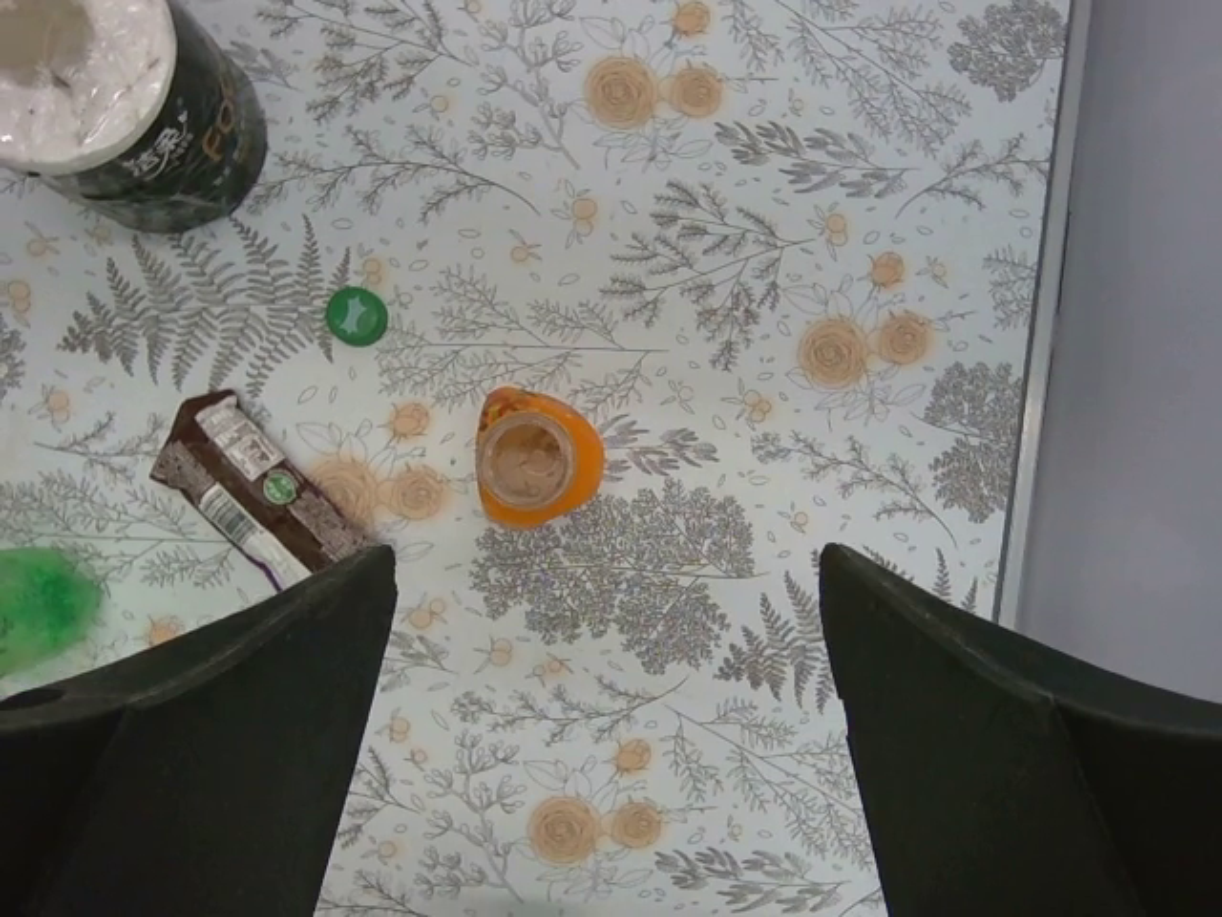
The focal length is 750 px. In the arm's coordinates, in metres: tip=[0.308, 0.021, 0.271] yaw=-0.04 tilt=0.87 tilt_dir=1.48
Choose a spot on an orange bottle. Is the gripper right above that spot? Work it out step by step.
Orange bottle: at (537, 447)
Going straight down, the gripper lands at: (585, 506)
Offset right in the image ≈ -0.020 m
Offset up in the image ≈ 0.025 m
Image right, in the arm's axes = (cos(yaw), sin(yaw)) = (cos(-0.04), sin(-0.04)) = (0.999, -0.040)
Image up, in the arm's axes = (-sin(yaw), cos(yaw)) = (0.040, 0.999)
Move = offset right · image right + offset up · image up = -0.020 · (0.999, -0.040) + 0.025 · (0.040, 0.999) = (-0.019, 0.026) m
New position = tip + move = (0.308, 0.021) + (-0.019, 0.026) = (0.289, 0.047) m
Distance to move = √((-0.019)² + 0.026²) = 0.032 m
Lined up (within 0.02 m)? 0.032 ≥ 0.02, so no
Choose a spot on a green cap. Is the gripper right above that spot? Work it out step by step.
Green cap: at (358, 316)
Going straight down, the gripper lands at: (585, 506)
Offset right in the image ≈ -0.117 m
Offset up in the image ≈ 0.094 m
Image right, in the arm's axes = (cos(yaw), sin(yaw)) = (cos(-0.04), sin(-0.04)) = (0.999, -0.040)
Image up, in the arm's axes = (-sin(yaw), cos(yaw)) = (0.040, 0.999)
Move = offset right · image right + offset up · image up = -0.117 · (0.999, -0.040) + 0.094 · (0.040, 0.999) = (-0.113, 0.099) m
New position = tip + move = (0.308, 0.021) + (-0.113, 0.099) = (0.195, 0.120) m
Distance to move = √((-0.113)² + 0.099²) = 0.150 m
Lined up (within 0.02 m)? 0.150 ≥ 0.02, so no
